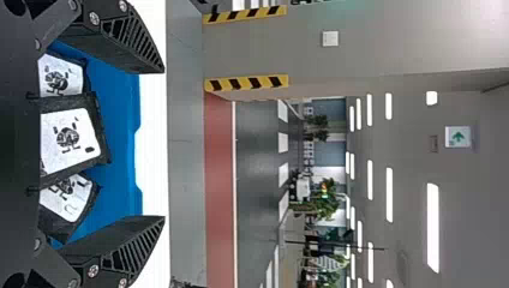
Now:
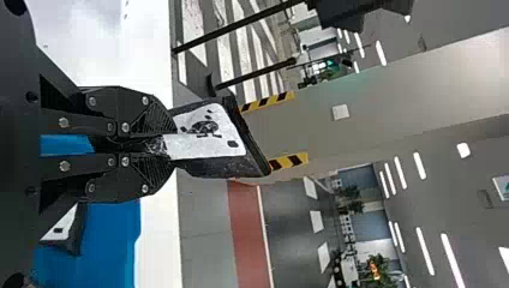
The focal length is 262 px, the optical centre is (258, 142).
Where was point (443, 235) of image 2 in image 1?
[388, 169]
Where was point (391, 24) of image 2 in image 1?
out of view
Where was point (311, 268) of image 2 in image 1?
[270, 182]
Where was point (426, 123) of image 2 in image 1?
[408, 65]
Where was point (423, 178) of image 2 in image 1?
[388, 118]
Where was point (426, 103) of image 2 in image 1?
[415, 45]
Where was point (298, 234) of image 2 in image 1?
[264, 152]
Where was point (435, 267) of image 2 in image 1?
[374, 193]
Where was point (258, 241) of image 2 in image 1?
[227, 153]
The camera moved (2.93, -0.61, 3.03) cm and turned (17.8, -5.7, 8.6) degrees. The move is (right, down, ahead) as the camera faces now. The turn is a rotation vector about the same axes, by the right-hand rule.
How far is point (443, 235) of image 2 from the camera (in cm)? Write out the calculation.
Same point in image 1: (388, 169)
Lens distortion: small
Corrected for the turn = (388, 169) rotated by (-17.8, 5.7, -8.6) degrees = (444, 235)
Disparity in x = 444 - 443 = 1 px, too small to triangulate
Depth by eye ≈ 528.4 cm
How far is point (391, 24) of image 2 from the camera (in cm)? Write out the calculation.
Same point in image 1: out of view, so can't triangulate
Depth by eye ≈ 519.2 cm
